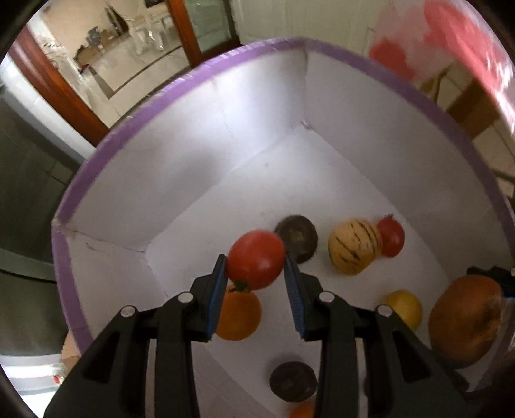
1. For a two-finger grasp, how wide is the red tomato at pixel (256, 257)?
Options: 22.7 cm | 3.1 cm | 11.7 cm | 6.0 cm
3.1 cm
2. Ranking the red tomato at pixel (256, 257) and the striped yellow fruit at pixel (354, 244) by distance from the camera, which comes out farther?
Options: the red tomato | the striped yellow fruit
the striped yellow fruit
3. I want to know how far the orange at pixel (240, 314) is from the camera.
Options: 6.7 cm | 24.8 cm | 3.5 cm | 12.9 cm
12.9 cm
